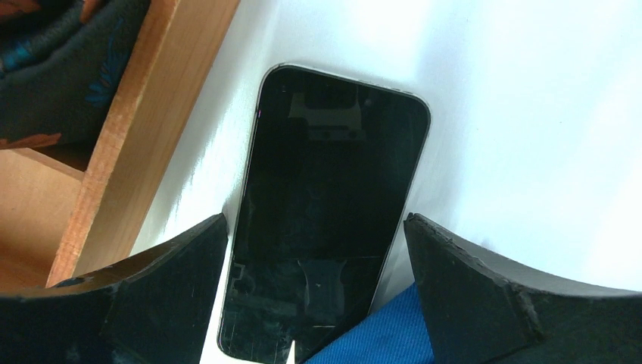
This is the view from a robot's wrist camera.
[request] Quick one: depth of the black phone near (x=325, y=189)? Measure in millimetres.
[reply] 146 millimetres
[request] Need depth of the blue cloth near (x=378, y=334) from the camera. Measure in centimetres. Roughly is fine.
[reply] 15 centimetres
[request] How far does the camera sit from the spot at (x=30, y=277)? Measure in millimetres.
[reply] 151 millimetres
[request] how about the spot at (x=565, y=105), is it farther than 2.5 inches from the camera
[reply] yes
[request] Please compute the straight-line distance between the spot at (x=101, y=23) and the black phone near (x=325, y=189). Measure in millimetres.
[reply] 98 millimetres
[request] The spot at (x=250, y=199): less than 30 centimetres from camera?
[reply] yes
